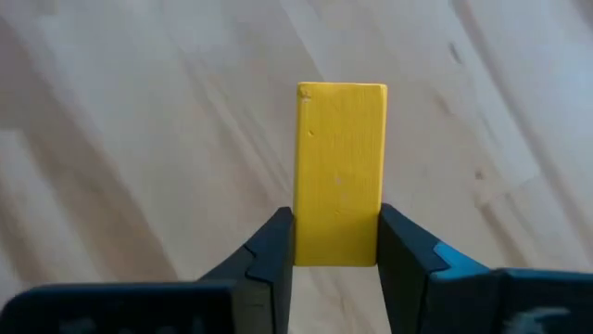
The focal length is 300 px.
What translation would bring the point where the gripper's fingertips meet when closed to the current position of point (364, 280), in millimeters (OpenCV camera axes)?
(27, 49, 71)

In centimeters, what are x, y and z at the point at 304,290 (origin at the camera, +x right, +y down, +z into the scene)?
(0.1, 7.4, 18.0)

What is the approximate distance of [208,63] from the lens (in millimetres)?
178

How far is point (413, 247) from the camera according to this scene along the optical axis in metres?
0.073

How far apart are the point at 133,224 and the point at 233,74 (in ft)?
0.356

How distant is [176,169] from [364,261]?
0.129 metres

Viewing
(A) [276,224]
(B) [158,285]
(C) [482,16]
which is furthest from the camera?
(C) [482,16]

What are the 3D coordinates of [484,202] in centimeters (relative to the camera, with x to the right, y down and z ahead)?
(10.8, 2.1, 17.8)

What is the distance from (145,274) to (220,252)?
4.8 cm

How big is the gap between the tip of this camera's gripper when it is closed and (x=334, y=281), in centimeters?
8.7

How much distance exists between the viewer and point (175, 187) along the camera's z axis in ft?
0.591

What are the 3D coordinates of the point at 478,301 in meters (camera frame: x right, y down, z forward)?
(0.026, 0.020, 0.044)

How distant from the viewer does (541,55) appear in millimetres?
175

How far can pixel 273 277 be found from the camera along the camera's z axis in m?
0.063

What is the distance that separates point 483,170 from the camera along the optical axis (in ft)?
0.581

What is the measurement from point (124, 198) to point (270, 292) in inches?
6.19

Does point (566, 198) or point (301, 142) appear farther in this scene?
point (566, 198)

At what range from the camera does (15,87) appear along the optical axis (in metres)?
0.180

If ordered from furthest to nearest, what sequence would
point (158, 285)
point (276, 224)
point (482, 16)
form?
point (482, 16), point (276, 224), point (158, 285)

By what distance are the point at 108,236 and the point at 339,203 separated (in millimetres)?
158

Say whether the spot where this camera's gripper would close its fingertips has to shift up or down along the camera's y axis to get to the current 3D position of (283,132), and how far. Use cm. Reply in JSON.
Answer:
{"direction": "up", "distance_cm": 3.9}

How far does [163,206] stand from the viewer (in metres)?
0.180

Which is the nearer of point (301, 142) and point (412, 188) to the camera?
point (301, 142)

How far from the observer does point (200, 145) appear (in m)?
0.179

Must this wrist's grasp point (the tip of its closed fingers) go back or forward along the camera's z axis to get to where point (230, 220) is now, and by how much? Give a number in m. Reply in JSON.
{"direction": "forward", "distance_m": 0.071}

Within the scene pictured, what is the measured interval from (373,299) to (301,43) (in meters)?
0.159

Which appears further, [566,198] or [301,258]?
[566,198]
